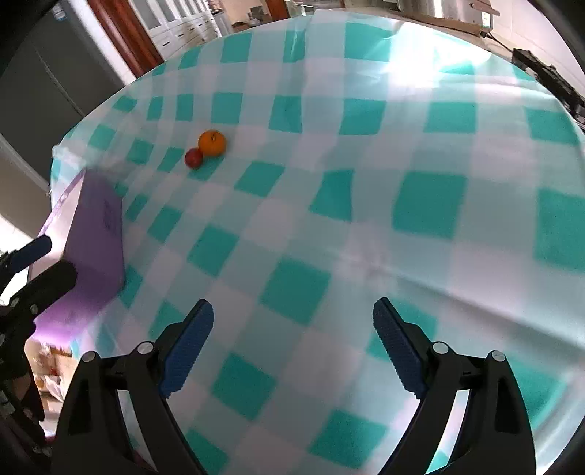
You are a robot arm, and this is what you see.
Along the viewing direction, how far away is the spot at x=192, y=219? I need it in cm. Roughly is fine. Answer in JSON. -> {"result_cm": 28}
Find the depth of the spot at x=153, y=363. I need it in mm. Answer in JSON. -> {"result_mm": 62}
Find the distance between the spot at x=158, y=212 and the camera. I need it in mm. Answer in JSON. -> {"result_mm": 310}
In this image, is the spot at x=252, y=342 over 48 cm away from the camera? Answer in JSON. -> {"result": false}
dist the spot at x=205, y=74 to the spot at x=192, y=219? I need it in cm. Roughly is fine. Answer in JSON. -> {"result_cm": 26}
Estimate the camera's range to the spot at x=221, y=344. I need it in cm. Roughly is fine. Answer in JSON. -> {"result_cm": 20}
